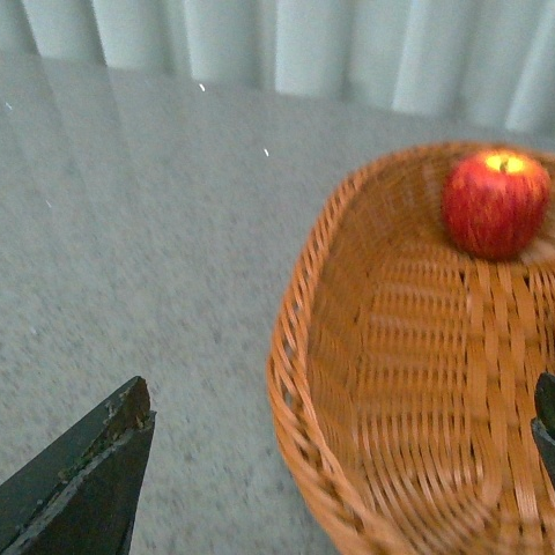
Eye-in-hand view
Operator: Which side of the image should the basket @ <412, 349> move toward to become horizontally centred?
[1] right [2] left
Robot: 2
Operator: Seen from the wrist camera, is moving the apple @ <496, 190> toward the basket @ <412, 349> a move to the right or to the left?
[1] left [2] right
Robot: 1
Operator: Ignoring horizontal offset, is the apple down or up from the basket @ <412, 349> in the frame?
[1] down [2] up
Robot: 2
